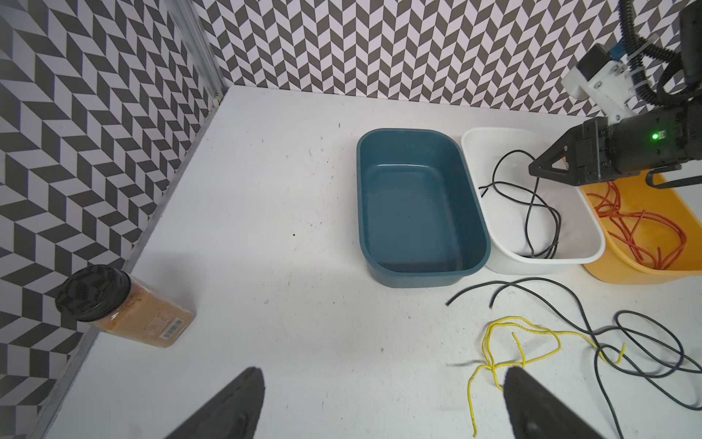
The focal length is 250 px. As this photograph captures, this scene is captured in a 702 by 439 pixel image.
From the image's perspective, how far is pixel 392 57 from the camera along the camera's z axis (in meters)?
0.514

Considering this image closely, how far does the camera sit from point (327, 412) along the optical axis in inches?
10.34

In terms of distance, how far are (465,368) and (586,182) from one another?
0.254 metres

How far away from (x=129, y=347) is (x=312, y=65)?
21.41 inches

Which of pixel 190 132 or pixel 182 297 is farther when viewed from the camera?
pixel 190 132

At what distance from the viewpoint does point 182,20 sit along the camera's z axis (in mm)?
450

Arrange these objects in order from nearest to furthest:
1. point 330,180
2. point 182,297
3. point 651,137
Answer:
point 651,137 < point 182,297 < point 330,180

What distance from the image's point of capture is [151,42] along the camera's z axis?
402 millimetres

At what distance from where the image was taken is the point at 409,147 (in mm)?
433

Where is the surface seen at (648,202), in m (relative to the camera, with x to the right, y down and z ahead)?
(0.460, -0.059, 0.414)

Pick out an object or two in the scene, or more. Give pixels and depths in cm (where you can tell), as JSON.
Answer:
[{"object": "jar", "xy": [125, 304], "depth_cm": 21.8}, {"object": "yellow cable", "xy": [507, 324]}]

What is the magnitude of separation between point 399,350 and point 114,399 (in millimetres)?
304

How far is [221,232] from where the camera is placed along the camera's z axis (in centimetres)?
36.0

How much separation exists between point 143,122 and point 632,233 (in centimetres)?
81.8

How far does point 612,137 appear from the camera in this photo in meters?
0.275

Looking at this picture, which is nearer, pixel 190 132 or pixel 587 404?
pixel 587 404

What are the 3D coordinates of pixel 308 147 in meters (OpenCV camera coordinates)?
(-0.129, -0.163, 0.471)

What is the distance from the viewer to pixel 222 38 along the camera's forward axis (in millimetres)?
492
